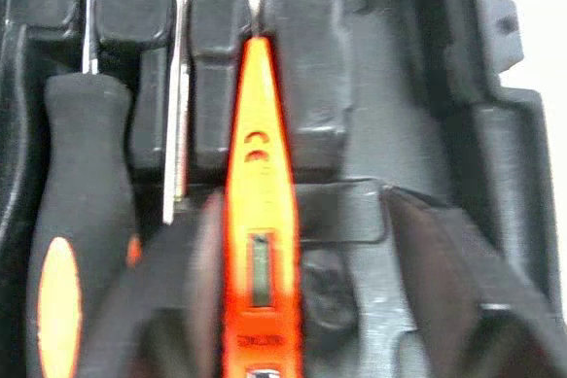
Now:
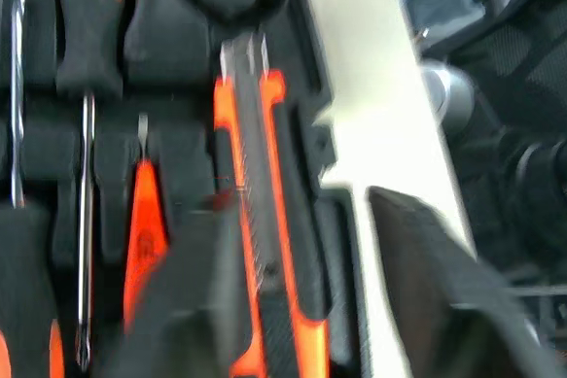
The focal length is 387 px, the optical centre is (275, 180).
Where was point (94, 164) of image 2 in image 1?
[191, 31]
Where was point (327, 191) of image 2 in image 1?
[511, 96]
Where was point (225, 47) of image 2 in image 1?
out of view
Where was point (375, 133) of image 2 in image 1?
[554, 37]
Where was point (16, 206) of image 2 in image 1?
[87, 76]
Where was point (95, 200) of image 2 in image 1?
[190, 81]
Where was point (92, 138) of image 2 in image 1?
out of view
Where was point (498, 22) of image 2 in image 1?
out of view
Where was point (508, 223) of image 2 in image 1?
out of view
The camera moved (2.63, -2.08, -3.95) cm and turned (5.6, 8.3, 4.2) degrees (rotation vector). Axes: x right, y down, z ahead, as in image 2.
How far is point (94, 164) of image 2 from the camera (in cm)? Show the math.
Same point in image 1: (191, 31)
Lens distortion: small
Without the rotation = (191, 31) rotated by (-5.6, -8.3, -4.2) degrees = (124, 76)
Shift in y = 76 − 164 = -88 px
Pixels from centre = 76 − 180 = -104 px
Depth = (focal length × move down − pixels from centre × move ahead) / shift = (387 × (-2.08) − (-104) × (-3.95)) / (-88) = (-804.96 − 410.8) / (-88) = -1215.76 / (-88) = 13.8 cm
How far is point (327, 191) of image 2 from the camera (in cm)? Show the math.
Same point in image 1: (511, 96)
Lens distortion: small
Without the rotation = (511, 96) rotated by (-5.6, -8.3, -4.2) degrees = (432, 126)
Shift in x = 432 − 327 = 105 px
Pixels from centre = 432 − 275 = 157 px
Depth = (focal length × move right − pixels from centre × move ahead) / shift = (387 × 2.63 − 157 × (-3.95)) / 105 = (1017.81 − (-620.15)) / 105 = 1637.96 / 105 = 15.6 cm
